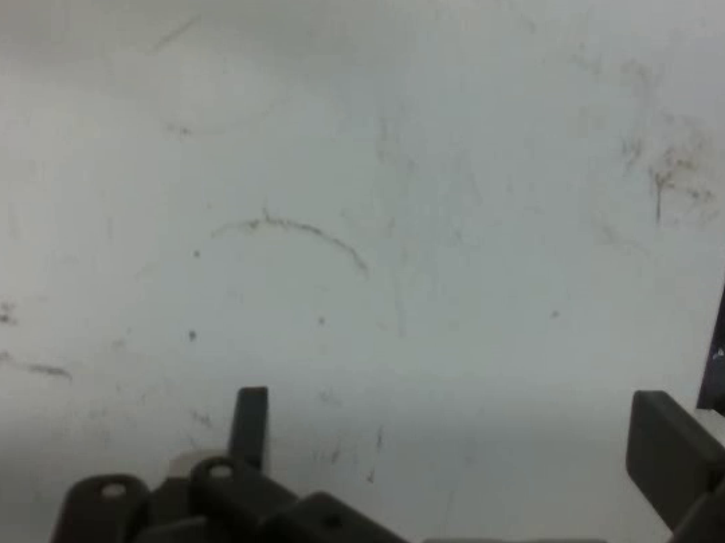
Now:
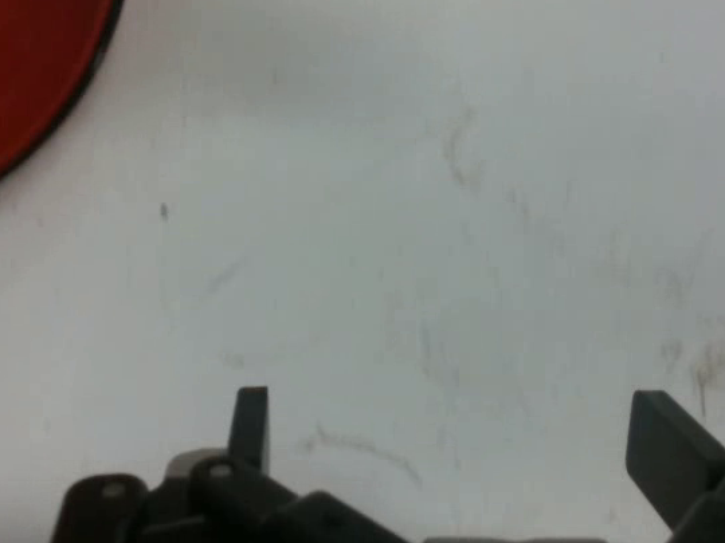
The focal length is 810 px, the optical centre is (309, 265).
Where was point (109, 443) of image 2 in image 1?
[34, 215]
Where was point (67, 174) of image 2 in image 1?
out of view
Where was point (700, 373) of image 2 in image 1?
[657, 180]
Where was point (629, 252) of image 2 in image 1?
[598, 44]
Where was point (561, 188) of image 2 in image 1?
out of view
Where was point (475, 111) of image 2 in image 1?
out of view
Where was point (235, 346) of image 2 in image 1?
[175, 119]
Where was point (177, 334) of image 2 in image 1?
[112, 100]
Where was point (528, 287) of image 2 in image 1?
[491, 75]
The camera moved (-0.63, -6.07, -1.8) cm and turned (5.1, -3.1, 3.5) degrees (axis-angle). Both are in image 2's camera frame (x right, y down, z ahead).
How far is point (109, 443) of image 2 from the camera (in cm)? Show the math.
In image 1: (34, 215)
Lens distortion: small
Without the rotation = (34, 215) rotated by (-5.1, 3.1, -3.5) degrees = (82, 303)
Disparity in y = 303 - 443 = -140 px
Pixels from centre = 303 - 265 = 38 px
Depth = (focal length · move down - pixels from centre · move ahead) / disparity = (810 · (-6.07) - 38 · (-1.8)) / (-140) = (-4916.7 - (-68.4)) / (-140) = -4848.3 / (-140) = 34.6 cm
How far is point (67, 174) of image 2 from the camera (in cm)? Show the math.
In image 1: out of view, so can't triangulate
Depth by eye ≈ 33.8 cm
